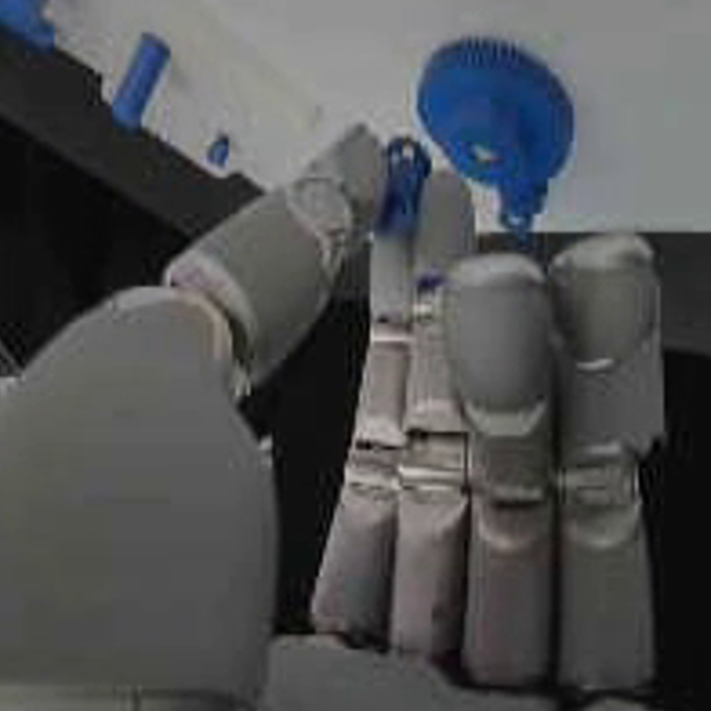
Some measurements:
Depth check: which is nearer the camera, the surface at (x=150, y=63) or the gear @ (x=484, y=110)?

I'd say the gear @ (x=484, y=110).

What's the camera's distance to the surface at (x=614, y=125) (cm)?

Its depth is about 15.7 cm.

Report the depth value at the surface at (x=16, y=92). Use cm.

The surface at (x=16, y=92) sits about 42.1 cm away.

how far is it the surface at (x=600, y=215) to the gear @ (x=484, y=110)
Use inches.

Approximately 3.3 in.

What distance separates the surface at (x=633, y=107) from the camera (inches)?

Maybe 5.7 in.

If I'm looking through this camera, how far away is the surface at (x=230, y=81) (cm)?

Depth: 22.6 cm.

